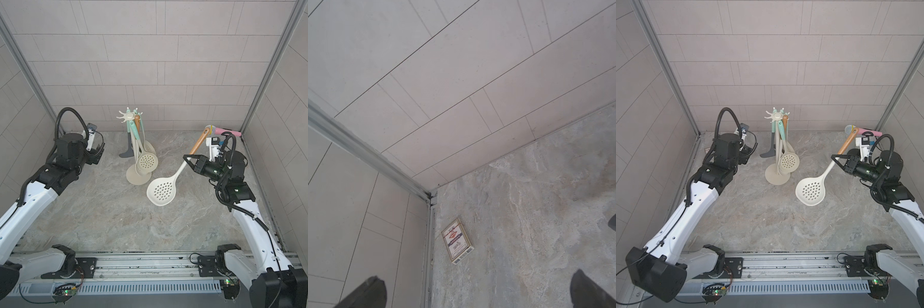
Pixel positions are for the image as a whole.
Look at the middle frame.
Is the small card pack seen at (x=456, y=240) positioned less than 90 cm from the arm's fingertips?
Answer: yes
